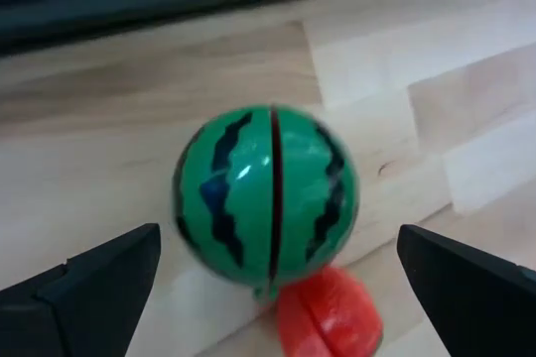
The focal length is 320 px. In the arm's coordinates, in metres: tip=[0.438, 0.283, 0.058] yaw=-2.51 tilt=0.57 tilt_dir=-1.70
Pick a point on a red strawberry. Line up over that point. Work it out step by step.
Red strawberry: at (329, 312)
Where the gripper would land: (281, 237)
Offset right in the image: about 0.024 m
Offset up in the image: about -0.031 m
Image right, in the arm's axes = (cos(yaw), sin(yaw)) = (cos(-2.51), sin(-2.51)) = (-0.807, -0.590)
Image up, in the arm's axes = (-sin(yaw), cos(yaw)) = (0.590, -0.807)
Move = offset right * image right + offset up * image up = 0.024 * (-0.807, -0.590) + (-0.031) * (0.590, -0.807) = (-0.038, 0.011) m
Target = tip + move = (0.438, 0.283) + (-0.038, 0.011) = (0.400, 0.294) m
Length of the move = sqrt((-0.038)^2 + 0.011^2) = 0.040 m
Lined up before the move (within 0.02 m)? 0.040 >= 0.02, so no
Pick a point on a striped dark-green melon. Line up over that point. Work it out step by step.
Striped dark-green melon: at (268, 199)
Where the gripper would land: (281, 237)
Offset right in the image: about -0.014 m
Offset up in the image: about 0.013 m
Image right, in the arm's axes = (cos(yaw), sin(yaw)) = (cos(-2.51), sin(-2.51)) = (-0.807, -0.590)
Image up, in the arm's axes = (-sin(yaw), cos(yaw)) = (0.590, -0.807)
Move = offset right * image right + offset up * image up = -0.014 * (-0.807, -0.590) + 0.013 * (0.590, -0.807) = (0.019, -0.002) m
Target = tip + move = (0.438, 0.283) + (0.019, -0.002) = (0.457, 0.281) m
Length of the move = sqrt(0.019^2 + (-0.002)^2) = 0.019 m
Lined up before the move (within 0.02 m)? 0.019 < 0.02, so yes
